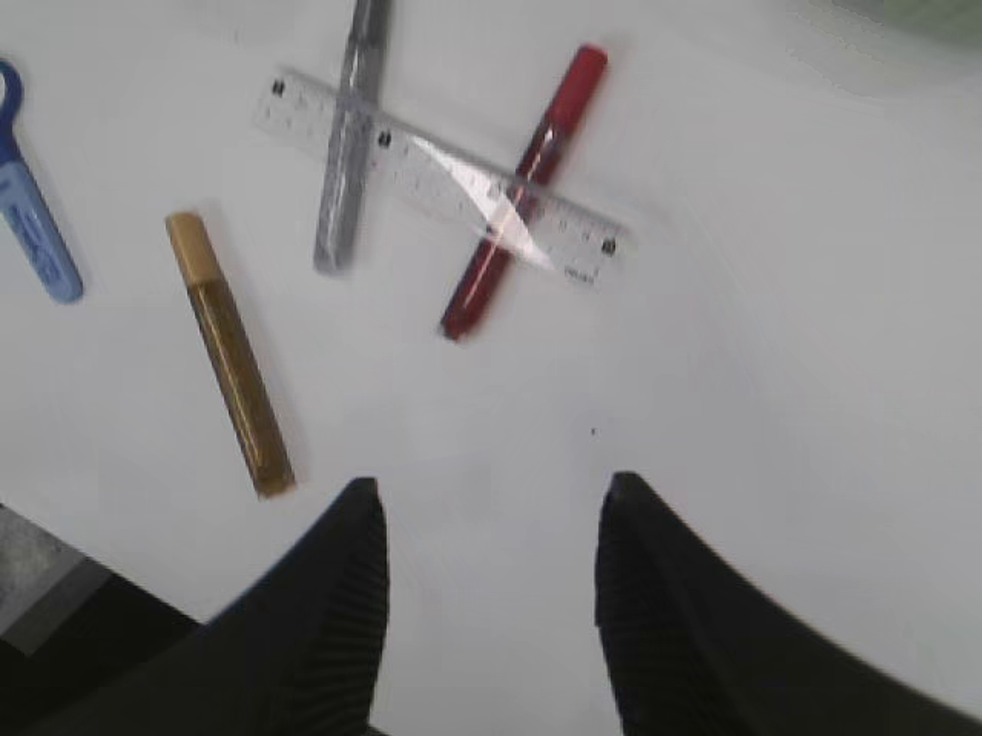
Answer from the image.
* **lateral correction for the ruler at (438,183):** Left.
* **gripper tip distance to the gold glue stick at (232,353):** 228 mm.
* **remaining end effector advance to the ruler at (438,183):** 199 mm.
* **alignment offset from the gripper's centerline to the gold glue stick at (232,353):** Left by 104 mm, down by 64 mm.
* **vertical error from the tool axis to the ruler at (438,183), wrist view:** Up by 6 mm.
